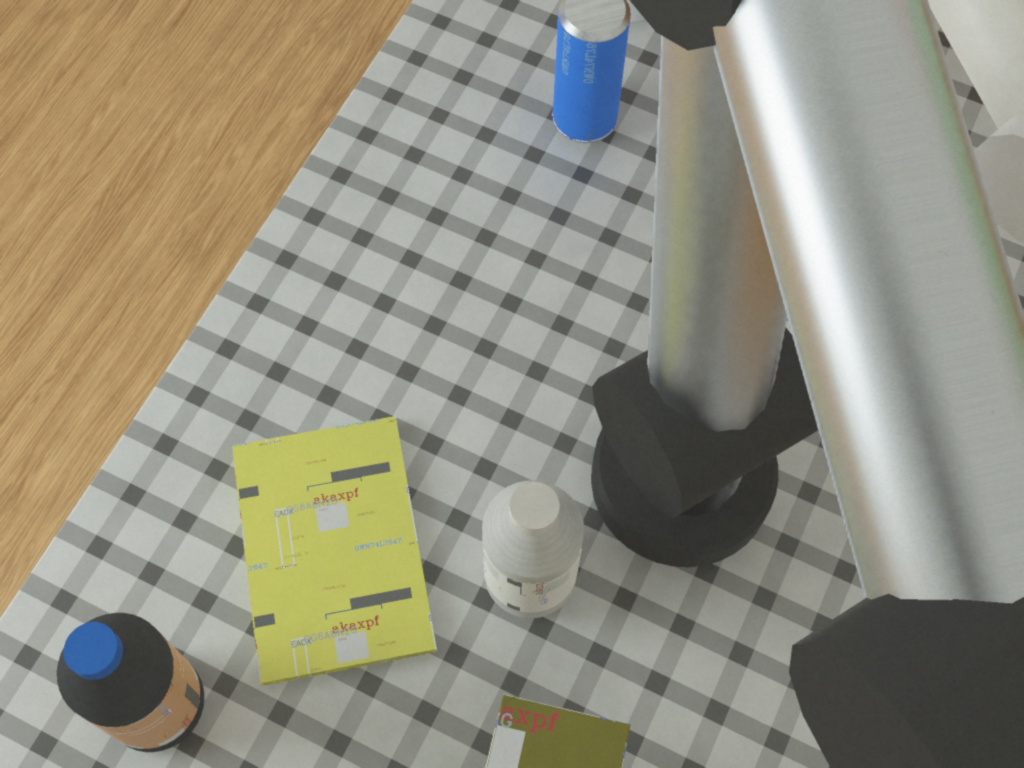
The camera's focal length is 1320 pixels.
Need to know if the bottle located at (130, 682) is further from the camera than the can located at (589, 67). Format: JSON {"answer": false}
Need to know if the point at (147, 486) is further from the camera than the point at (677, 505). Format: JSON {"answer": true}
Need to know if the book located at (331, 551) is further from the camera than the point at (917, 7). Format: JSON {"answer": true}
Need to know if the point at (188, 693) is further from the camera than the point at (536, 373). Format: JSON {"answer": false}
what depth is the point at (76, 610) at
In centimeters, please. A rough figure will do. Format: JSON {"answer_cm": 91}
Need depth of the point at (390, 516) from the camera. In centimeters, please. A rough figure will do. Format: JSON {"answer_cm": 93}
If you measured straight from the can located at (589, 67) to the book located at (331, 551) with a ruler, what would you get? In centimeters, please. A rough figure will do. Format: JSON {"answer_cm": 40}
